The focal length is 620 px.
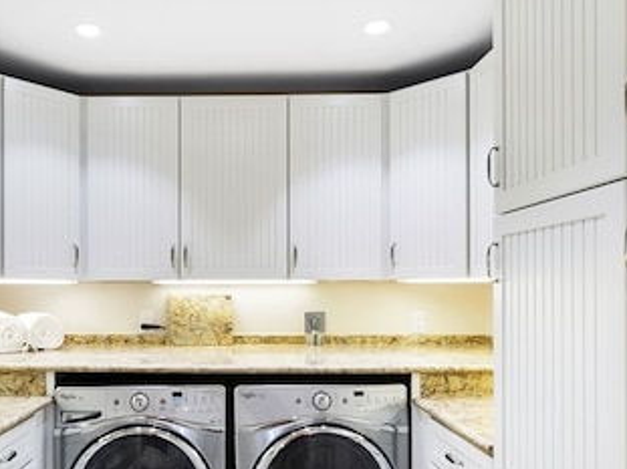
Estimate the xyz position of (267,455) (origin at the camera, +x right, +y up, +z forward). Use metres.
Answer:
(-0.19, -0.88, 2.37)

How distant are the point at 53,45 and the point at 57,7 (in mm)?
377

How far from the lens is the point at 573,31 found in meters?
1.40

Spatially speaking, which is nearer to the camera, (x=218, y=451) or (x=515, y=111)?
(x=515, y=111)

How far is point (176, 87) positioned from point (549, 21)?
2.18 metres

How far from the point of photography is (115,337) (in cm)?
323

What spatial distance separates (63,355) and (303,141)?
5.12 feet

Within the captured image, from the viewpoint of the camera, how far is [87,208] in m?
3.00

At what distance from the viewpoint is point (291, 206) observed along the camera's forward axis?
312 centimetres

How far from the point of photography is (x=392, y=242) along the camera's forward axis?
123 inches

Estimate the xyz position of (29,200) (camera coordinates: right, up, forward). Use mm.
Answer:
(-1351, 165, 2809)

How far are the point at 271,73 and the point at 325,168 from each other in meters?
0.54

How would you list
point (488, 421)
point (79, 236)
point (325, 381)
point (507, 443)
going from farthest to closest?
point (79, 236) > point (325, 381) > point (488, 421) > point (507, 443)

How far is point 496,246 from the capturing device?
1.75 m

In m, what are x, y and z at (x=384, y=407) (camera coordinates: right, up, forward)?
(0.27, -0.69, 2.45)

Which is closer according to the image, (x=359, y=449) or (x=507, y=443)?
(x=507, y=443)

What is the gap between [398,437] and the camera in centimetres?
245

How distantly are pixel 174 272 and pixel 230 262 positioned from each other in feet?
0.94

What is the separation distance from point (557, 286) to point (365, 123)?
6.24 feet

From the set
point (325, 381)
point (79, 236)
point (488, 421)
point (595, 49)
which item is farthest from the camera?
point (79, 236)

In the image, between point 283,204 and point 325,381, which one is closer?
point 325,381

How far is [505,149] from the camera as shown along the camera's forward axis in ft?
5.64

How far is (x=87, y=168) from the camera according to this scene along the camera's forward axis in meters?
3.02
